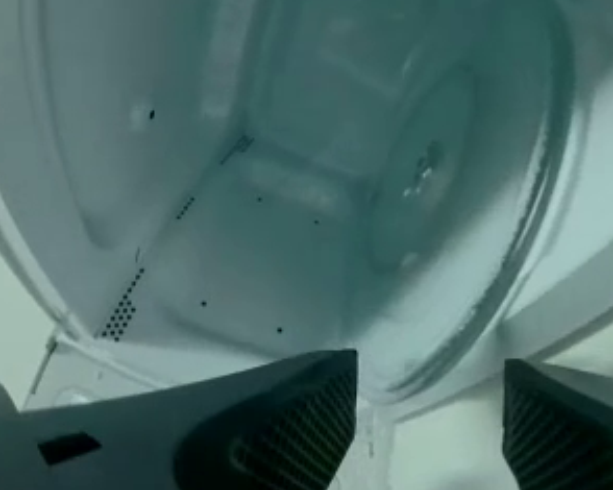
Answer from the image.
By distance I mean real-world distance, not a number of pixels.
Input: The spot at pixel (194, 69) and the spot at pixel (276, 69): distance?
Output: about 3.5 in
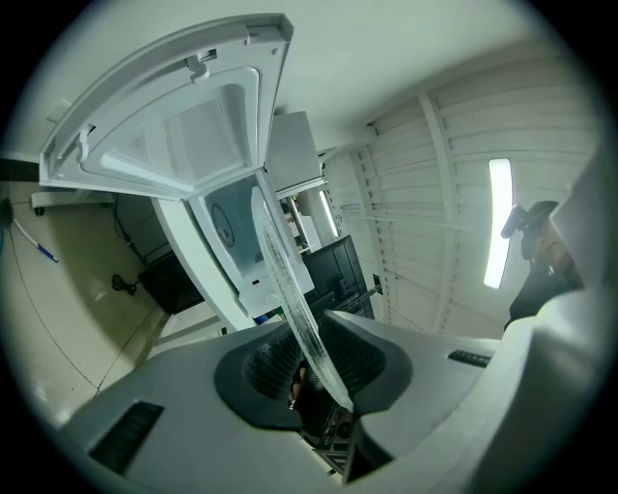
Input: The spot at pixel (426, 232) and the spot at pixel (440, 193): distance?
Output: about 24.7 in
